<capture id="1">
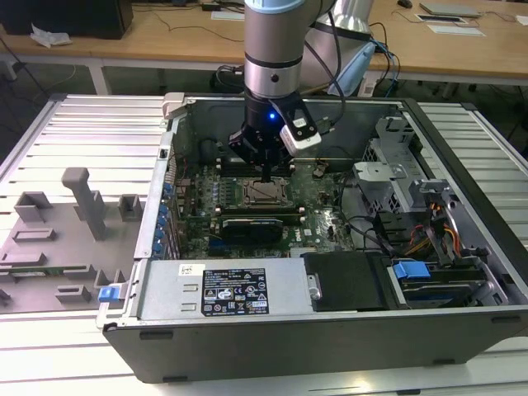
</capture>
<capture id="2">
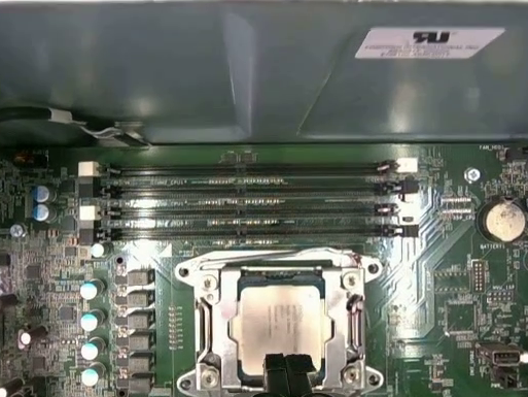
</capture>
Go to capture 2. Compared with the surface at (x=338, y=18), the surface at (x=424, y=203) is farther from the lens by 12 cm.
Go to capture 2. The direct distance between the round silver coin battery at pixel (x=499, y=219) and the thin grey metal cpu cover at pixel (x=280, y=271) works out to 11 cm.
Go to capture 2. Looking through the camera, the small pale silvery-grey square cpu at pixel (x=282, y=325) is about 19 cm away.
